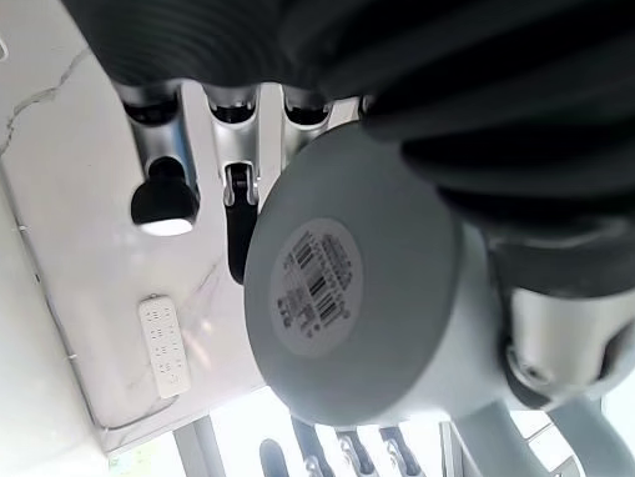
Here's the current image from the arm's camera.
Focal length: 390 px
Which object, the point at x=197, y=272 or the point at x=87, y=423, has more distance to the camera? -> The point at x=197, y=272
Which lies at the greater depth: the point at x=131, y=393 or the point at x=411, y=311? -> The point at x=131, y=393
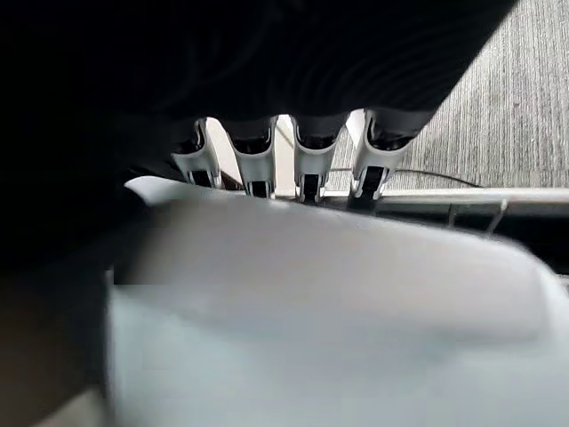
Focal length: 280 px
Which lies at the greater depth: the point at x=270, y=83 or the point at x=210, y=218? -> The point at x=210, y=218
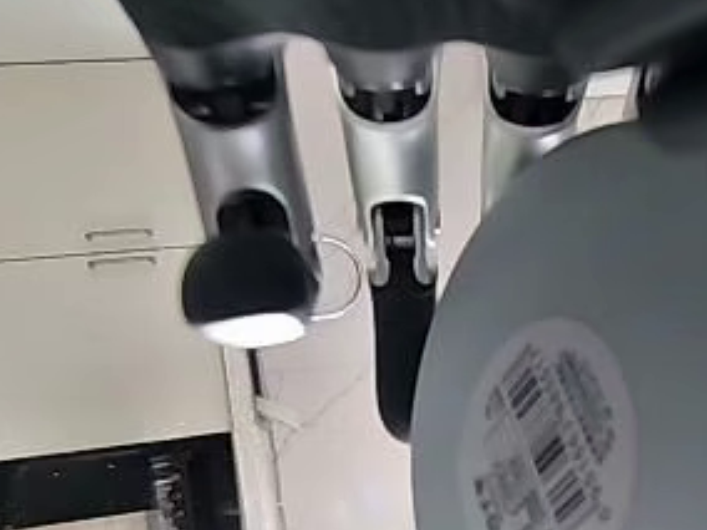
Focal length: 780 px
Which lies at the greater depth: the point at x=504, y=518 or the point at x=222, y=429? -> The point at x=222, y=429
